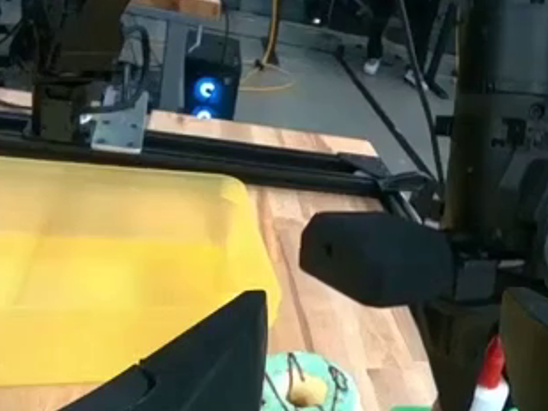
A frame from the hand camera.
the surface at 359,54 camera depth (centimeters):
475.4
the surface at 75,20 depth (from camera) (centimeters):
52.4
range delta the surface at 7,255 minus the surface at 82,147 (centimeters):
-14.6
